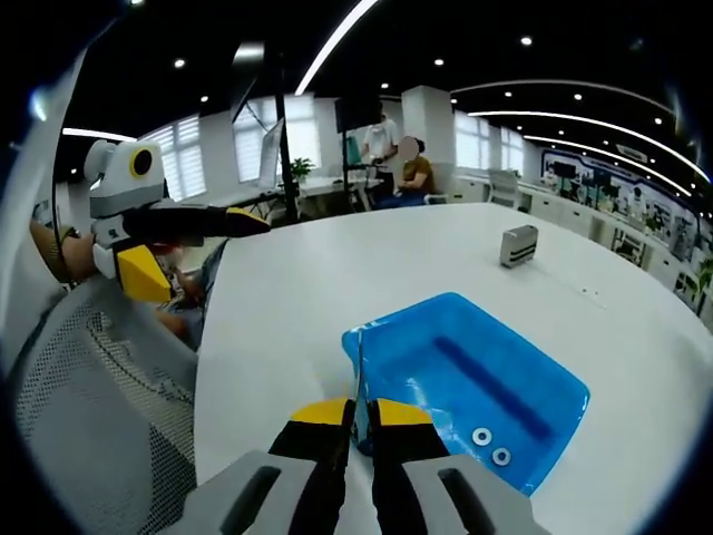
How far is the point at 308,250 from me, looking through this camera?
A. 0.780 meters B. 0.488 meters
B.
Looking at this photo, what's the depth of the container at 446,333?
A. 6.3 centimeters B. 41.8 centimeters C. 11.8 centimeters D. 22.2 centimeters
D.
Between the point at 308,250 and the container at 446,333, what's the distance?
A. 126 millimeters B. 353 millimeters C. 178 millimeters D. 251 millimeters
B.
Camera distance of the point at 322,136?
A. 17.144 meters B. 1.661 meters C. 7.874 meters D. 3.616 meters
D.
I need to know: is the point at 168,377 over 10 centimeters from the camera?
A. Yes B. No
A.
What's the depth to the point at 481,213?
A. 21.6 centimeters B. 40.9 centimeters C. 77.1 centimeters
C.
